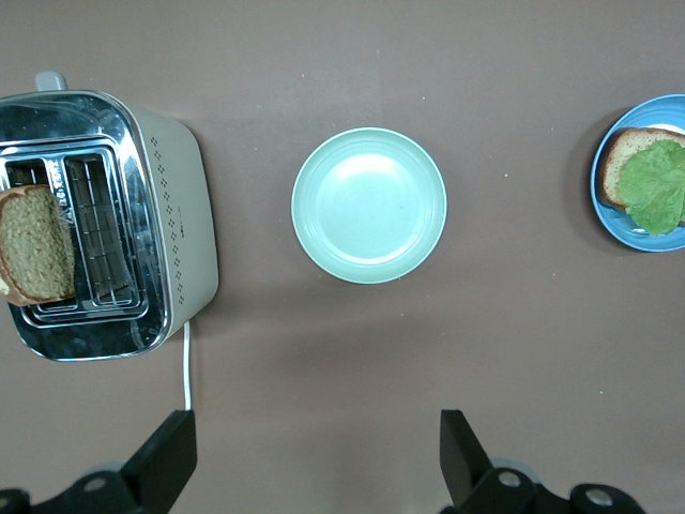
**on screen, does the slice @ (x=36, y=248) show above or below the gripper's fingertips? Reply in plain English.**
In the photo, the slice @ (x=36, y=248) is above the gripper's fingertips.

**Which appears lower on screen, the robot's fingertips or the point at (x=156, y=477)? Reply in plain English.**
In the image, the point at (x=156, y=477) appears lower than the robot's fingertips.

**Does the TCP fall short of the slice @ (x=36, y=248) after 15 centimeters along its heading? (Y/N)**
Y

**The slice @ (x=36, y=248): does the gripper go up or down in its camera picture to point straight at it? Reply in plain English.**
In the wrist camera image, pointing straight at the slice @ (x=36, y=248) requires the gripper to move up.

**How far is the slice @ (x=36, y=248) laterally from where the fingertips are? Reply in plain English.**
To be in line with the slice @ (x=36, y=248), the fingertips should slide 26.7 centimeters left.

